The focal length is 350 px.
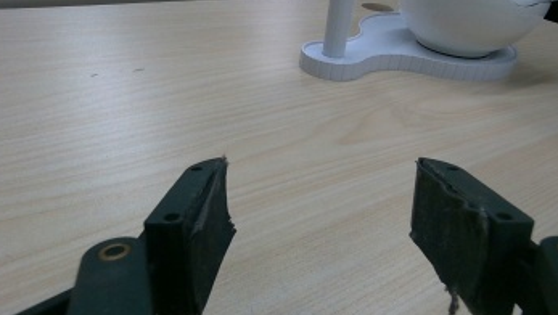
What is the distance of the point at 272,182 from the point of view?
189mm

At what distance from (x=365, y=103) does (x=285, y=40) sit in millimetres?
142

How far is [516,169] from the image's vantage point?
21.4cm

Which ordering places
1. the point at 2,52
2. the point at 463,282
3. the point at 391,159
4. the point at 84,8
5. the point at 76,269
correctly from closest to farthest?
the point at 463,282 < the point at 76,269 < the point at 391,159 < the point at 2,52 < the point at 84,8

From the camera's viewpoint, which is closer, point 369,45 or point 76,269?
point 76,269

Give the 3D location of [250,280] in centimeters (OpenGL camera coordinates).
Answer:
(-1.2, -4.9, -14.1)

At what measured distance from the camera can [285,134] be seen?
0.747 ft

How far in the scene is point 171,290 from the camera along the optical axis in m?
0.071

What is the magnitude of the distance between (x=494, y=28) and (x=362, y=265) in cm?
25.3

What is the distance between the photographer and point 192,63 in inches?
12.03

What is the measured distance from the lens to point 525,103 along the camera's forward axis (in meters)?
0.291

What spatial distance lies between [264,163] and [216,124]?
0.165ft

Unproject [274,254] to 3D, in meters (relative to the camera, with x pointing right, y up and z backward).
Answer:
(-0.002, -0.042, -0.151)

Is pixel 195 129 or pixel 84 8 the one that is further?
pixel 84 8

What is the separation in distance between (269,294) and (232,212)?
4.6 cm

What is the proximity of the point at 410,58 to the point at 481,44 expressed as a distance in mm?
62

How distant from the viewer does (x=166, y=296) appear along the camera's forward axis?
0.072m

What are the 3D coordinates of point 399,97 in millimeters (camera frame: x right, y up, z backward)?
(99, 49, -282)

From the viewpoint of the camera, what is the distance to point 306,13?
1.514ft

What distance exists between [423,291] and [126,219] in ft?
0.438

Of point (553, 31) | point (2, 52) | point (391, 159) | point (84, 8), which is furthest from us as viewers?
point (553, 31)

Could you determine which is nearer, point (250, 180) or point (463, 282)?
point (463, 282)

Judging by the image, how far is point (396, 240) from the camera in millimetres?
162
